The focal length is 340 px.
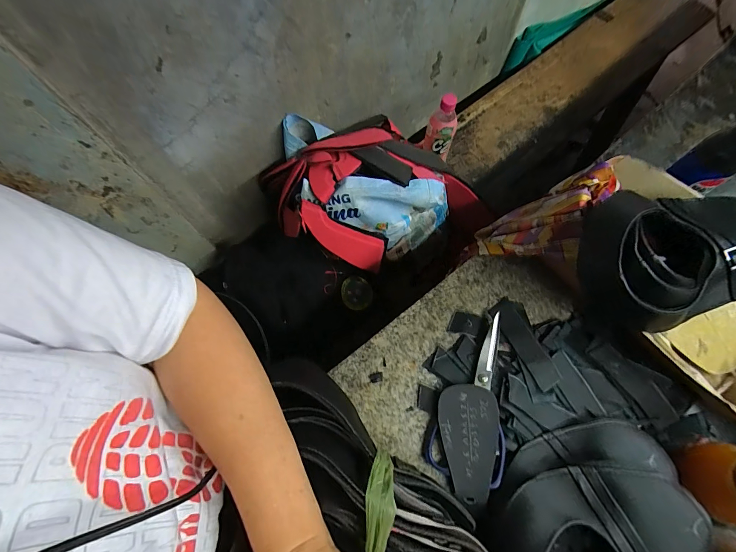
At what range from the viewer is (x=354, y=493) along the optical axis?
267 mm

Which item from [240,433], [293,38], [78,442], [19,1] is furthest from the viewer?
[293,38]

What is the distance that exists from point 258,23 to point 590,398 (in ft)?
2.264

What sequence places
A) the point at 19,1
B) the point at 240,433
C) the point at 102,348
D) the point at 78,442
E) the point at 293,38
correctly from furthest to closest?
1. the point at 293,38
2. the point at 19,1
3. the point at 240,433
4. the point at 102,348
5. the point at 78,442

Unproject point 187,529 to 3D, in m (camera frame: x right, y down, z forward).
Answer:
(-0.139, 0.195, 0.261)

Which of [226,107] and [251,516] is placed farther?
[226,107]

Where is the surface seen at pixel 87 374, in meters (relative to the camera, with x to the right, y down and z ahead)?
(-0.165, 0.058, 0.200)

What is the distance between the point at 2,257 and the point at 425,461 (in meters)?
0.386

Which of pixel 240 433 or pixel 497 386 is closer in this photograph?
pixel 240 433

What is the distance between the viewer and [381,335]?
428 mm

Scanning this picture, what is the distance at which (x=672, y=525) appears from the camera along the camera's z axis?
30.6 centimetres

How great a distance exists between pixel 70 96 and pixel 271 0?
311 millimetres

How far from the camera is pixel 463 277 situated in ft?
1.494

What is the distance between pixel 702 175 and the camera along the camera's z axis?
1.443ft

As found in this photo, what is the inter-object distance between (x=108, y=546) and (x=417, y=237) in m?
0.594

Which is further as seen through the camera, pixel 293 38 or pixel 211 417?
pixel 293 38

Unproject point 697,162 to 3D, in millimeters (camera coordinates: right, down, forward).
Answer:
(425, -147, 437)

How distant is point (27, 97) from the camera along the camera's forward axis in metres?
0.383

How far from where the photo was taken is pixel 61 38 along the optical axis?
391 mm

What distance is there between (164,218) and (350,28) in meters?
0.493

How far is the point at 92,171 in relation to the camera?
18.96 inches

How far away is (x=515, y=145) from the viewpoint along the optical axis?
2.886ft

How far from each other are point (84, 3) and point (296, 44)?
289mm
